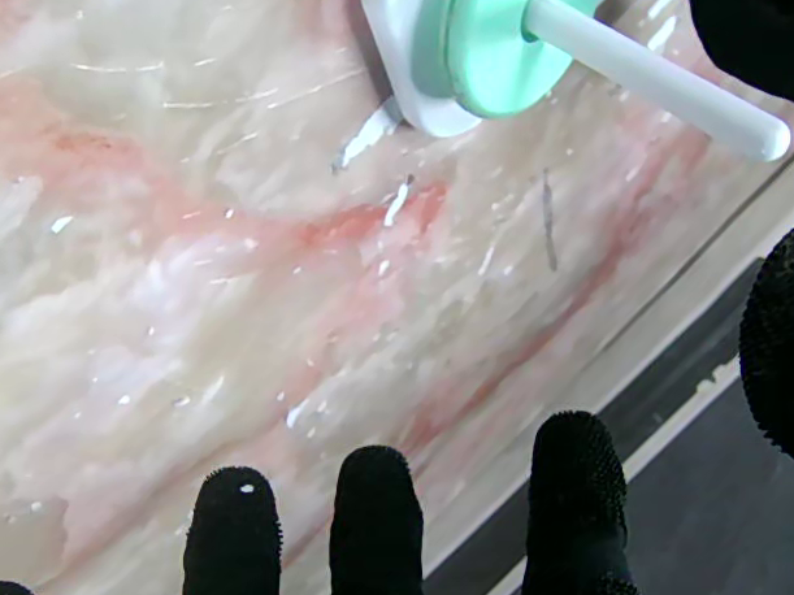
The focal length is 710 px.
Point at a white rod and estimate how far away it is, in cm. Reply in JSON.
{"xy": [711, 108], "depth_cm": 16.8}
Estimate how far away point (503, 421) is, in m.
0.55
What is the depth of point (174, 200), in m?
0.18
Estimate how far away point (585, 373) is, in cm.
60.7
